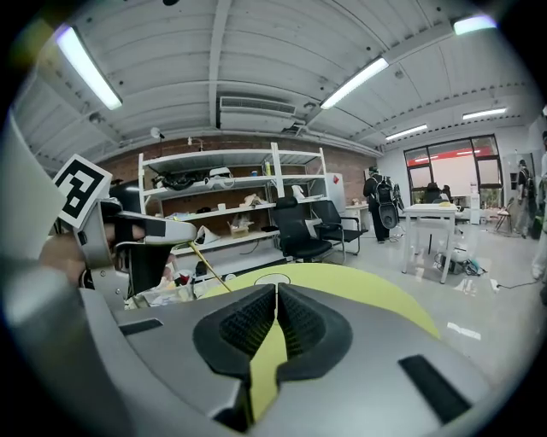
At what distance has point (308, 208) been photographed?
347.6 cm

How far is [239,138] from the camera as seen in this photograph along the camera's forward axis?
2720mm

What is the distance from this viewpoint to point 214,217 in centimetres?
261.8

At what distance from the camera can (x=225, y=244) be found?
6.675 feet

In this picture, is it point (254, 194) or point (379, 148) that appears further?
point (379, 148)

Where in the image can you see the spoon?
(202, 259)

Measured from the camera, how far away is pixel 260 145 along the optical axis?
2926 mm

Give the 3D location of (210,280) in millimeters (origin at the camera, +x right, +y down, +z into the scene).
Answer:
(-1047, 975, 1847)

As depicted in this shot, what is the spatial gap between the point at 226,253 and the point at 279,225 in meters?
1.491

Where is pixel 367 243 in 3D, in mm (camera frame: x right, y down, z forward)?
(2300, 599, 2845)

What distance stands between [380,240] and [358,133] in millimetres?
3785

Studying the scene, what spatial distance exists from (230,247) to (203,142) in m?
2.469

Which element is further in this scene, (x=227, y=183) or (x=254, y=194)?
(x=254, y=194)

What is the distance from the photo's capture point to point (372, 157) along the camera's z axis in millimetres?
5055

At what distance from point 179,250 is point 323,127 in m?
4.850

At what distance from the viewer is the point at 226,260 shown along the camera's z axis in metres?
2.536

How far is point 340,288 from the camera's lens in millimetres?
399

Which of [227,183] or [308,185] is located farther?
[308,185]
